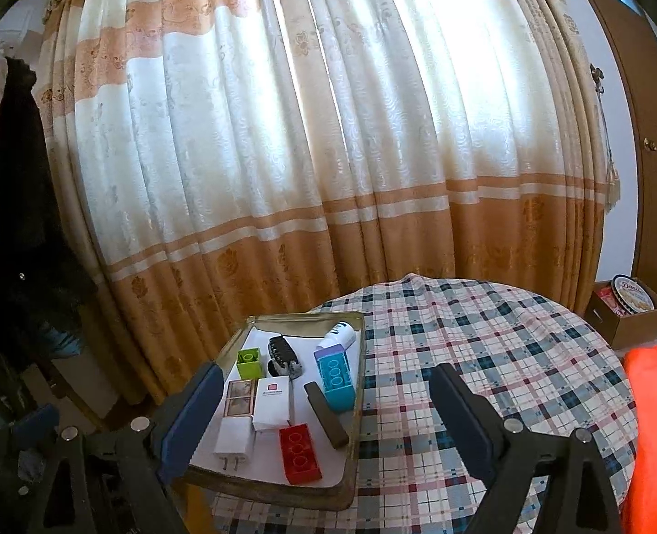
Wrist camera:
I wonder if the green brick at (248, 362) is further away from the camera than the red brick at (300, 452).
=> yes
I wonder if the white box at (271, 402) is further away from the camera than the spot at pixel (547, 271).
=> no
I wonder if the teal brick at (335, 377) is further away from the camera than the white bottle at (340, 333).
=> no
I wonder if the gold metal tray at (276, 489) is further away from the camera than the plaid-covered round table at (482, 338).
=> no
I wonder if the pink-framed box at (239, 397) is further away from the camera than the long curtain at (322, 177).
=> no
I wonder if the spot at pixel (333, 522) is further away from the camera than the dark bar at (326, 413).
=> no
